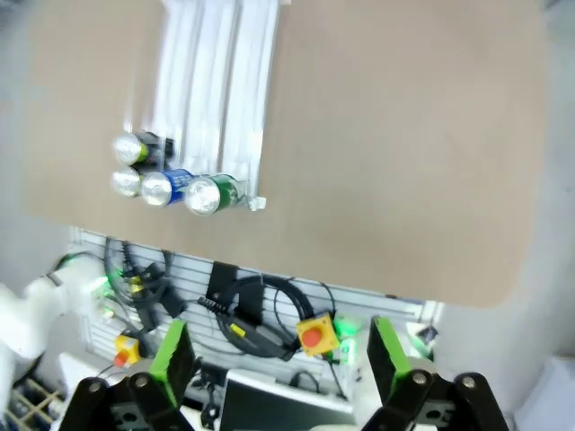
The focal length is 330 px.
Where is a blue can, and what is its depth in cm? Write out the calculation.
Location: (163, 189)
Opposite edges: (165, 170), (170, 204)
Size in the image = √((170 − 165)² + (204 − 170)²) = 34 px
True size ≈ 4.8 cm
Depth = focal length × true size / size in the image = 330 × 4.8 / 34 = 46.6 cm
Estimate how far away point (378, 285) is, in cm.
53.8
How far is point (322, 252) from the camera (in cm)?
54.9
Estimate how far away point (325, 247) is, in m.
0.546
